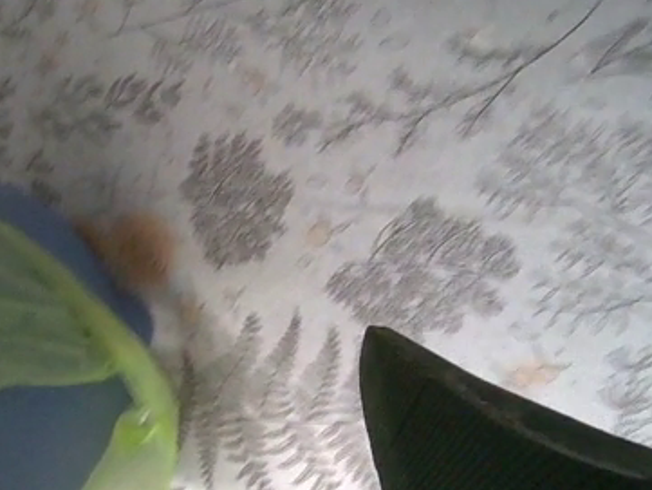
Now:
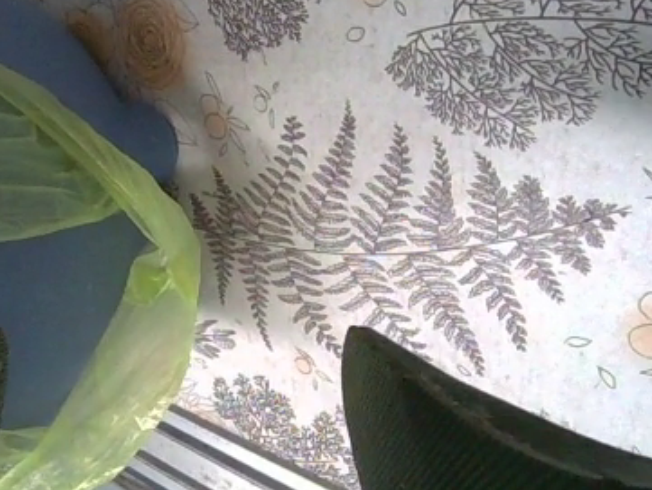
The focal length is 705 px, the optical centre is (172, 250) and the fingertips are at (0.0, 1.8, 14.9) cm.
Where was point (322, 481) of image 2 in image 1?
out of view
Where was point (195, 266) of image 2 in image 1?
[172, 422]
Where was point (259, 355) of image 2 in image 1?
out of view
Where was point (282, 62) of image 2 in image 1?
[248, 275]
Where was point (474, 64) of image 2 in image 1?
[384, 289]
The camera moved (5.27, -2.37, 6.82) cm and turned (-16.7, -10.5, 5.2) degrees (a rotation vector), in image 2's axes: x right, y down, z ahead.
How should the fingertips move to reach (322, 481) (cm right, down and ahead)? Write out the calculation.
Same point in image 1: out of view, so can't triangulate
Depth ≈ 29.7 cm
Right of the camera = (x - centre x) · depth / focal length = (322 - 172) · 29.7 / 705 = 6.3 cm
Down from the camera = (y - centre y) · depth / focal length = (481 - 250) · 29.7 / 705 = 9.7 cm
From the fingertips = (right, down, depth) - fingertips = (6.3, 9.7, 29.7) - (0.0, 1.8, 14.9) = (6.3, 7.9, 14.8) cm
Would closing now pinch that exact spot? no
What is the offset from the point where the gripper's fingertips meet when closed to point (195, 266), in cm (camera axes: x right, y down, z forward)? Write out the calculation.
Same point in image 1: (172, 422)
Lens distortion: small
With the camera's turn undone = (172, 422) rotated by (16.7, 10.5, -5.2) degrees = (308, 207)
Shift in x = 308 - 195 = 113 px
Pixels from centre = 308 - 172 = 136 px
Depth = (focal length · move right - pixels from centre · move ahead) / shift = (705 · 5.27 - 136 · 6.82) / 113 = (3715.35 - 927.52) / 113 = 2787.83 / 113 = 24.7 cm
Right of the camera = (x - centre x) · depth / focal length = (195 - 172) · 24.7 / 705 = 0.8 cm
Down from the camera = (y - centre y) · depth / focal length = (266 - 250) · 24.7 / 705 = 0.6 cm
From the fingertips = (right, down, depth) - fingertips = (0.8, 0.6, 24.7) - (0.0, 1.8, 14.9) = (0.8, -1.2, 9.8) cm
Would closing now pinch that exact spot? no
